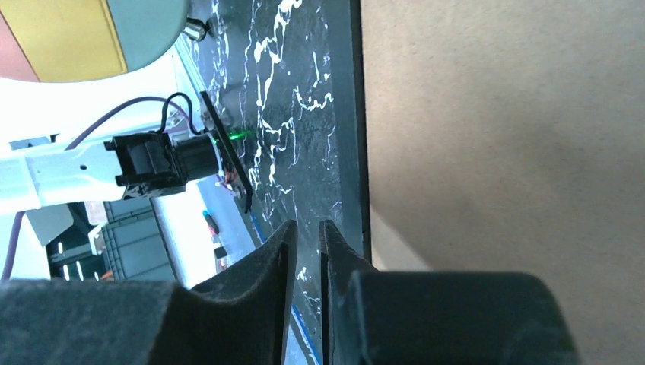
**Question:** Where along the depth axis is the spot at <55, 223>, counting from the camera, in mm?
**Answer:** approximately 950 mm

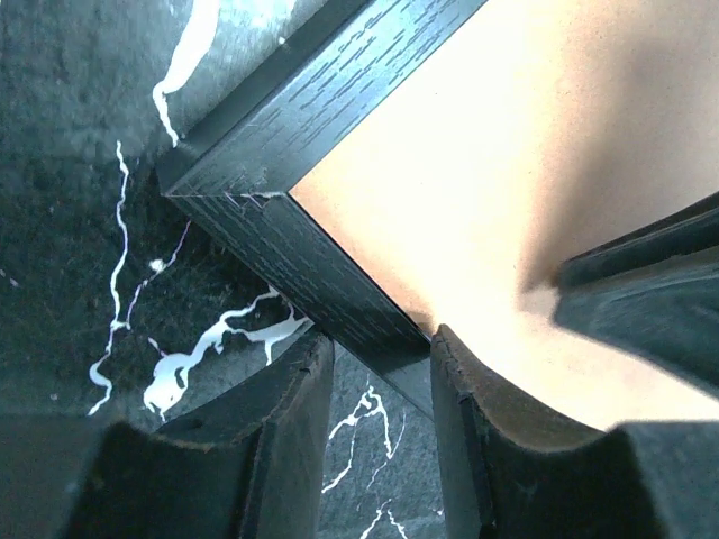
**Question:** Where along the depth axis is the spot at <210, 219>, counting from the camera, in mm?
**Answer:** approximately 112 mm

